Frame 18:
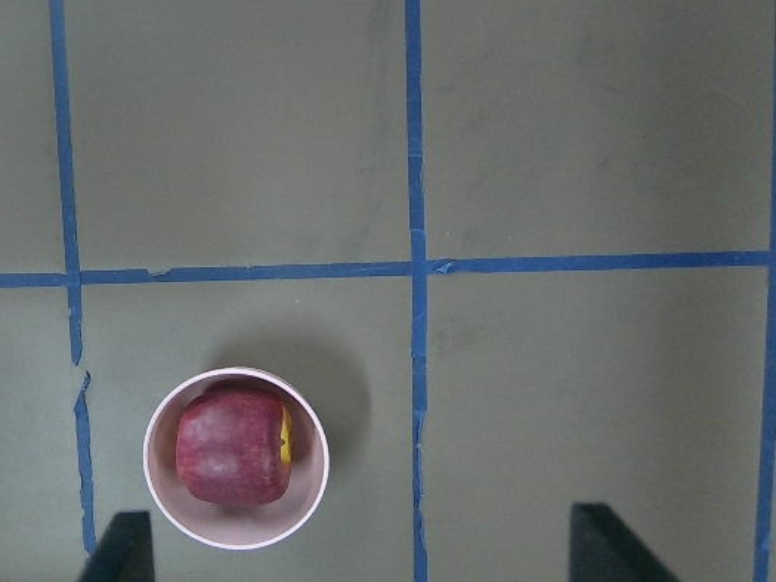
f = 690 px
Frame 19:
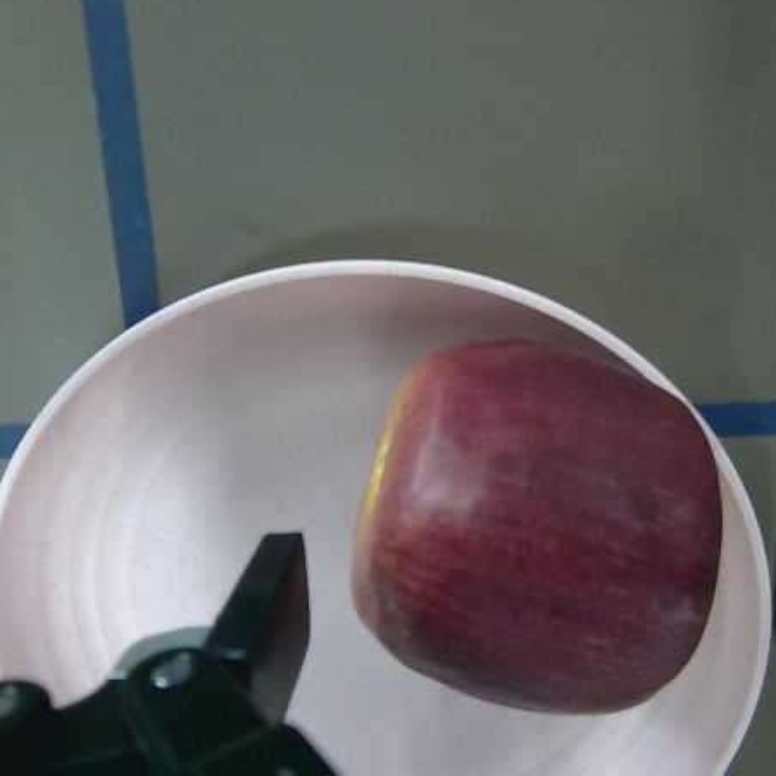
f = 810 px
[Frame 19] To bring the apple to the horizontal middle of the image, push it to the left.
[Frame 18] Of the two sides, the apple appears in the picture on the left.
